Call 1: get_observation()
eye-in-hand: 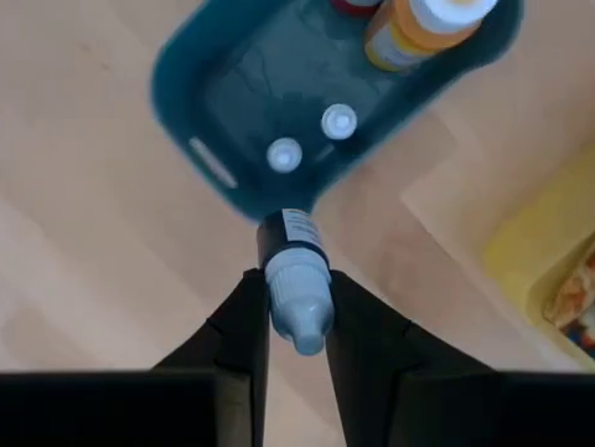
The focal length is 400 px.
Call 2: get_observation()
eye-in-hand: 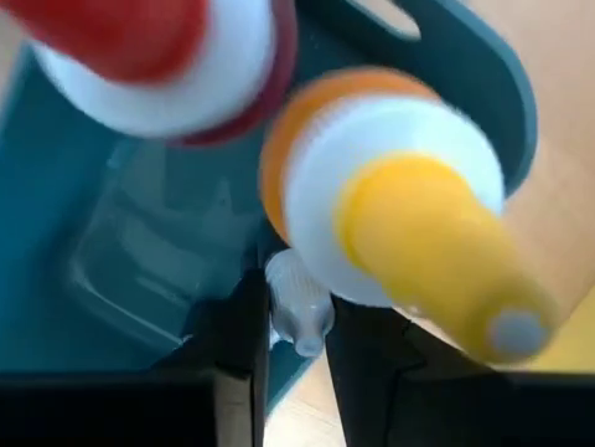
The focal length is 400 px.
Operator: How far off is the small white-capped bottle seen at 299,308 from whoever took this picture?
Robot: In this image, the depth of the small white-capped bottle seen at 299,308 is roughly 0.093m.
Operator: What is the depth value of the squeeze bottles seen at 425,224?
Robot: In camera coordinates, the squeeze bottles seen at 425,224 have a depth of 0.038m.
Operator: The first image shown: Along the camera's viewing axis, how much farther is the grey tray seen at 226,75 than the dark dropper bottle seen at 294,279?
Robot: The grey tray seen at 226,75 is farther from the camera than the dark dropper bottle seen at 294,279 by 0.139m.
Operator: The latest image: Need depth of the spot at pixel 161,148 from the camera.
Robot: Seen from the camera, the spot at pixel 161,148 lies at a depth of 0.141m.
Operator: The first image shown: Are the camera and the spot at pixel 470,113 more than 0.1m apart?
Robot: Yes.
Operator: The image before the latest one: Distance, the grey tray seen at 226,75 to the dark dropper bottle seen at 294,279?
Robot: Measured point to point, the grey tray seen at 226,75 and the dark dropper bottle seen at 294,279 are 0.177m apart.
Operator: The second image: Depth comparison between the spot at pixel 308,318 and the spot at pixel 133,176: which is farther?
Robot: Of the spot at pixel 308,318 and the spot at pixel 133,176, the one with the larger depth is the spot at pixel 133,176.
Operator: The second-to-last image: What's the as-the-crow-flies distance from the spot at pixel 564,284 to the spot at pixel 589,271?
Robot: Taking depth into account, the spot at pixel 564,284 and the spot at pixel 589,271 are 0.019m apart.
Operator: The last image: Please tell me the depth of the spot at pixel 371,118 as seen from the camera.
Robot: The z-distance from the camera to the spot at pixel 371,118 is 0.046m.
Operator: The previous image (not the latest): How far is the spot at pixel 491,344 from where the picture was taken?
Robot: The spot at pixel 491,344 appears at a camera distance of 0.275m.
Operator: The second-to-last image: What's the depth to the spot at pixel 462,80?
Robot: Measured from the camera, the spot at pixel 462,80 is 0.236m away.
